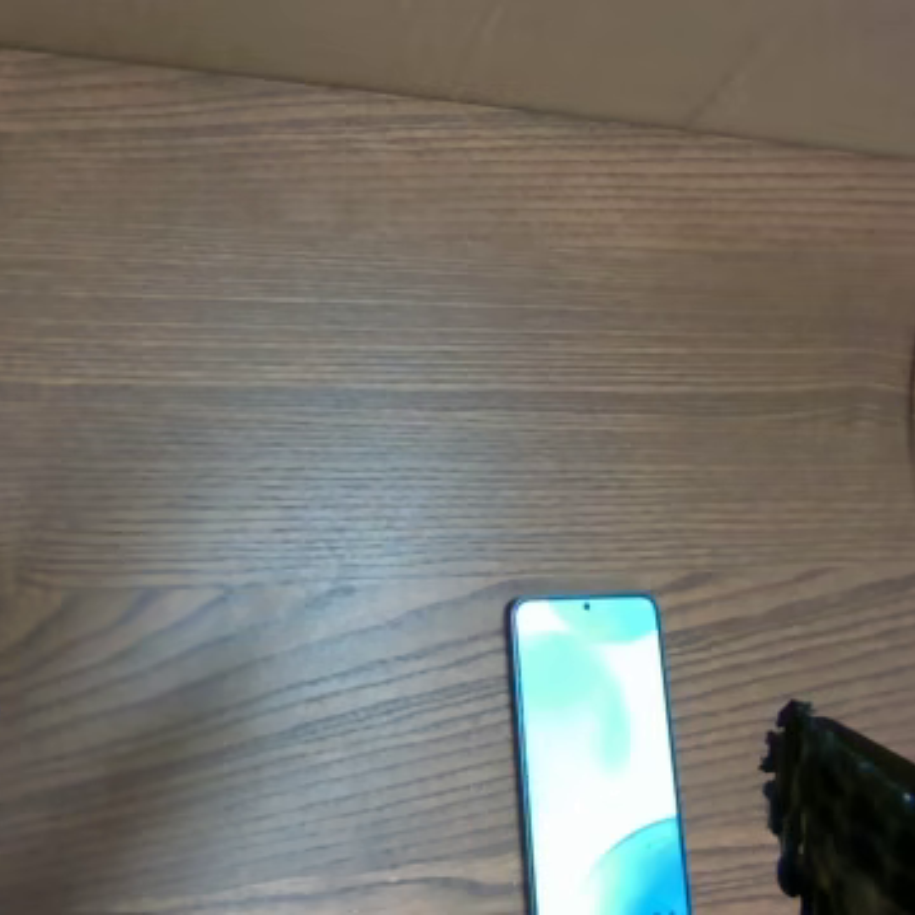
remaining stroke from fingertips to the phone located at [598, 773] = 20.0 centimeters
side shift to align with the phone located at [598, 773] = Right: 9.5 centimeters
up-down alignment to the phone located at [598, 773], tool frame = Down: 21.8 centimeters
